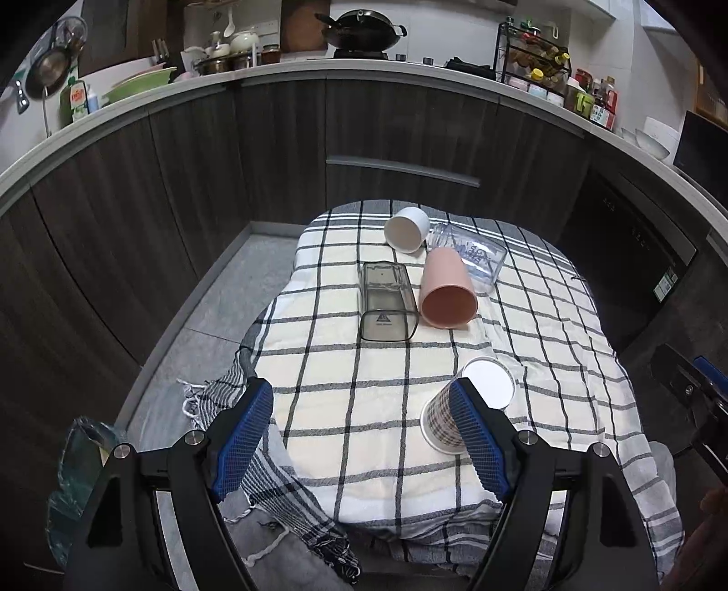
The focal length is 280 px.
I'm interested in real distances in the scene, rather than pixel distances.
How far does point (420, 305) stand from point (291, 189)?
3.179 ft

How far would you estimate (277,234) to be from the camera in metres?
1.287

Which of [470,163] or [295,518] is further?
[470,163]

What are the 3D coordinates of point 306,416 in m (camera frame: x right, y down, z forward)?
(-0.056, 0.111, 0.271)

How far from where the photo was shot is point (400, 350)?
1.102 feet

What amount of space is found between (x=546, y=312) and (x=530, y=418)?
20.7 centimetres

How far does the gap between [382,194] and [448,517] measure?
105.5 cm

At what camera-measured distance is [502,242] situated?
20.52 inches

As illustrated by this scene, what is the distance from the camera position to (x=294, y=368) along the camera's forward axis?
0.309 metres

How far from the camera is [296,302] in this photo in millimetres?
379

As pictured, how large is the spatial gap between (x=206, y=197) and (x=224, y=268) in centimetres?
36.6

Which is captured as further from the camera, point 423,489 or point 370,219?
point 370,219

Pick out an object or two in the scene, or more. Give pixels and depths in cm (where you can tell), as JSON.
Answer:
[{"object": "smoky square container", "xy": [387, 302], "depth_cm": 38.1}, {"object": "striped towel", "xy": [272, 490], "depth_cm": 19.0}, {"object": "wok", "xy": [361, 30]}, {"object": "checked cloth", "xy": [364, 363], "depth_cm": 32.0}, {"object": "clear bottle", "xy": [473, 256]}, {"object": "spice rack", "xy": [535, 59]}]

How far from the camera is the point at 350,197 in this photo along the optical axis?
107.6 cm

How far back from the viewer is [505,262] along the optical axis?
1.557ft

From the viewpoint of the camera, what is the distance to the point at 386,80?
2.289 feet

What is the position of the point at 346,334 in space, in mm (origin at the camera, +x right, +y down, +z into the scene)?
(-18, 32, 346)

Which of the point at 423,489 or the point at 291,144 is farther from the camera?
the point at 291,144
